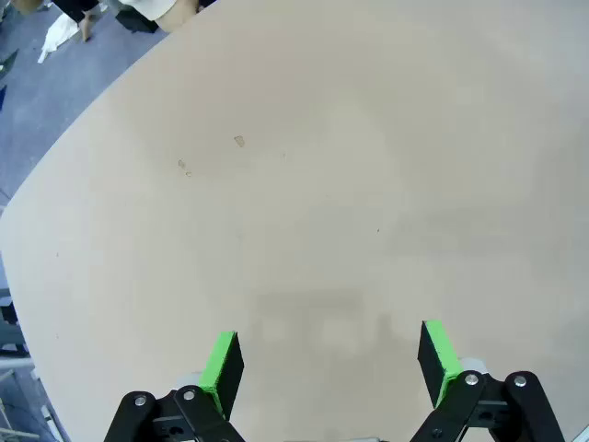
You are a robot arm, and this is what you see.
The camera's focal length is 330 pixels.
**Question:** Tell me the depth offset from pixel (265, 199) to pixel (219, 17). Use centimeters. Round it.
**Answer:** approx. 5 centimetres

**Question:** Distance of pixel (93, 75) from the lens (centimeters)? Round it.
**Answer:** approx. 154 centimetres

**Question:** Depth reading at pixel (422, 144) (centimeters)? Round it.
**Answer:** approx. 24 centimetres

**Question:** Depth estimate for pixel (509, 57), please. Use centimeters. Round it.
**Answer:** approx. 23 centimetres

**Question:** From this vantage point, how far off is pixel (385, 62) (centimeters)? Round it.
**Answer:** approx. 26 centimetres

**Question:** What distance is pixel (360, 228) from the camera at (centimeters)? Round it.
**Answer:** approx. 24 centimetres

